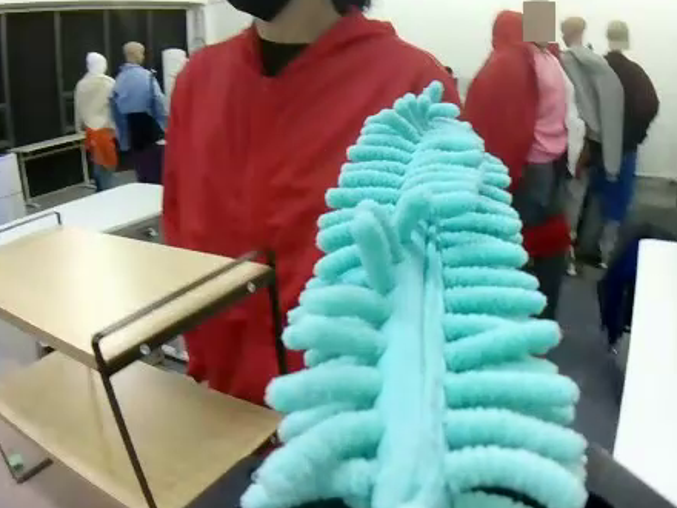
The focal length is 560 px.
Prompt: Need depth of point x=554, y=97 from the camera.
Response: 2.15 meters.

Prompt: Need depth of point x=70, y=76 from the camera.
Response: 6.33 meters.

Prompt: Need depth of point x=603, y=262 from the camera.
Response: 3.28 meters.

Prompt: Need depth of point x=311, y=42 from the camera.
Response: 0.73 meters.

Prompt: Need depth of point x=5, y=431 from the camera.
Response: 0.81 meters.

